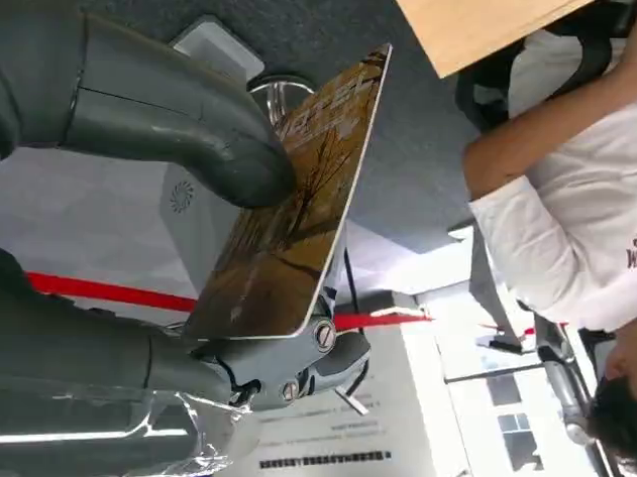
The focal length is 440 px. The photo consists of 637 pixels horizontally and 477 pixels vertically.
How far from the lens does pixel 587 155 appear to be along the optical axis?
786 millimetres

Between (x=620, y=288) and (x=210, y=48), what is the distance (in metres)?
1.227

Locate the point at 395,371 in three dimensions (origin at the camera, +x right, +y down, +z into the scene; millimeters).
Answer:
(882, 1564, 5202)

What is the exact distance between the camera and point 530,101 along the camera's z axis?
2.735 feet

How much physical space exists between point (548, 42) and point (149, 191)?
1.877 meters

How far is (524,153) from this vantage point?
771 millimetres

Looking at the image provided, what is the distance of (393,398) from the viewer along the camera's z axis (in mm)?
5148

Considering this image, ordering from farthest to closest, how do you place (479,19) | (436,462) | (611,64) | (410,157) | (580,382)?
(436,462), (410,157), (580,382), (611,64), (479,19)

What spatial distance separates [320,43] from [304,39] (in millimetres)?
64

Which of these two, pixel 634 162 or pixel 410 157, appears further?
pixel 410 157

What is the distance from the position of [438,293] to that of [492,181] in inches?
213.70

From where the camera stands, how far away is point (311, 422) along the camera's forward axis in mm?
5672

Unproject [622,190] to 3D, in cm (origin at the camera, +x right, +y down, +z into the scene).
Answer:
(50.9, -8.2, 78.0)

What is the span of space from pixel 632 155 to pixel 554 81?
176 mm

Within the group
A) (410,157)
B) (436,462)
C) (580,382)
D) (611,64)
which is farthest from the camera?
(436,462)

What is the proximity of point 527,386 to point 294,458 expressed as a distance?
3.012 m

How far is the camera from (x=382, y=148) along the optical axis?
2.267 meters

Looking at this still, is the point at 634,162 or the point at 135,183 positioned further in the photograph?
the point at 135,183

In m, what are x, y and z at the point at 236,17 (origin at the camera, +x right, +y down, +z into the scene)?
(-0.250, -0.671, 1.305)

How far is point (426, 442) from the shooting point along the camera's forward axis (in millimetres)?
4873

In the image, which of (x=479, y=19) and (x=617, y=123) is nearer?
(x=479, y=19)

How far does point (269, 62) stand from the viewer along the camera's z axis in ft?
4.949

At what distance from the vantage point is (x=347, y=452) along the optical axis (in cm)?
533.5
